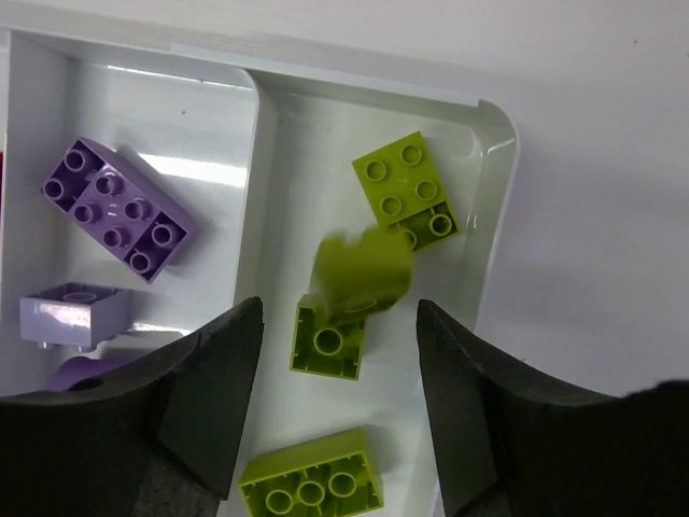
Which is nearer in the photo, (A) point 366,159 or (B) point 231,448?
(B) point 231,448

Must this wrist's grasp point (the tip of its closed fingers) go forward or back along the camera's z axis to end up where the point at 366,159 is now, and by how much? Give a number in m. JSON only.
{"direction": "forward", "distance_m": 0.029}

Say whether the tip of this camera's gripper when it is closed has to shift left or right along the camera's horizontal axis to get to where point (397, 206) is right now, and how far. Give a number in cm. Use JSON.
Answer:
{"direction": "right", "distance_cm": 2.5}

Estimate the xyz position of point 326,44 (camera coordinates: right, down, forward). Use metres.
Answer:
(-0.012, -0.096, 0.192)

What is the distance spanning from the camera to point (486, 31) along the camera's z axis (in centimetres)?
18.9

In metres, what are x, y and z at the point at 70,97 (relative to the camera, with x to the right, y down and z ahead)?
(-0.130, -0.073, 0.193)

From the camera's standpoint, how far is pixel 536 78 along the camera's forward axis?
191mm

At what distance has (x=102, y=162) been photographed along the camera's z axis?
0.183 metres

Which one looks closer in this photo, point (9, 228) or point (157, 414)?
point (157, 414)

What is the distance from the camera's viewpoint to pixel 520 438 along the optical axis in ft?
0.179

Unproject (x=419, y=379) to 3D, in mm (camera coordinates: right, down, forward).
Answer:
(33, 62, 213)

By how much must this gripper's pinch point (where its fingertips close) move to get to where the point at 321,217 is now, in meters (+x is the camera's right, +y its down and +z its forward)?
(-0.010, -0.037, 0.052)

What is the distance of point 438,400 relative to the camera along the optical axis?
10.7 centimetres

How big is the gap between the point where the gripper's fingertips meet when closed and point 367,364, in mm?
73

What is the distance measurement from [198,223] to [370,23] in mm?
122

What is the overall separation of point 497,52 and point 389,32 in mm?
50

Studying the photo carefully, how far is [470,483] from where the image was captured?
0.255ft

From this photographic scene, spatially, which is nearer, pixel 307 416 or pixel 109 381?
pixel 109 381

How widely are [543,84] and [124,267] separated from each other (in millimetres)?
217

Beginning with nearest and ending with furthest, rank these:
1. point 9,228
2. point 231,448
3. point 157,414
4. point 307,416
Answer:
1. point 157,414
2. point 231,448
3. point 9,228
4. point 307,416

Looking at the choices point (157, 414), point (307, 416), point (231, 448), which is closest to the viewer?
point (157, 414)

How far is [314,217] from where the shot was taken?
0.201 metres

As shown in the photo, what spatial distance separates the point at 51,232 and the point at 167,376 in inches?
6.40

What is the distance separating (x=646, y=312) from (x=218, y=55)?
22.5 cm

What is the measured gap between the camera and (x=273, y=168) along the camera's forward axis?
0.649ft

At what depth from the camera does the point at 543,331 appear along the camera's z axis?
0.685 feet

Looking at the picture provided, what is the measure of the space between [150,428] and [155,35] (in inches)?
7.46
